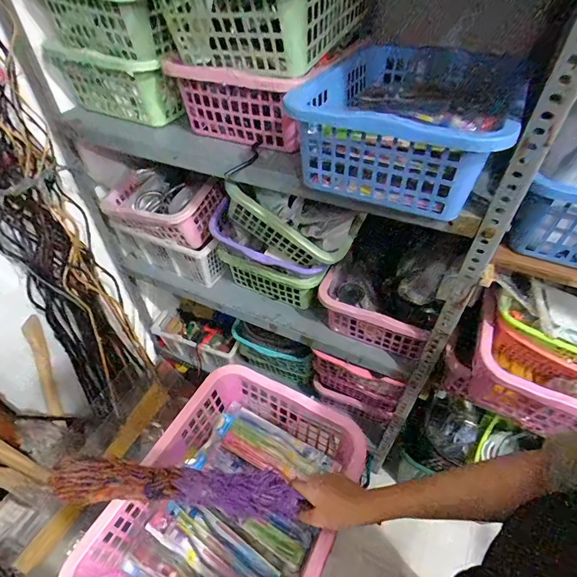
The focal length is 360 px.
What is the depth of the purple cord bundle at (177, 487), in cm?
53.1
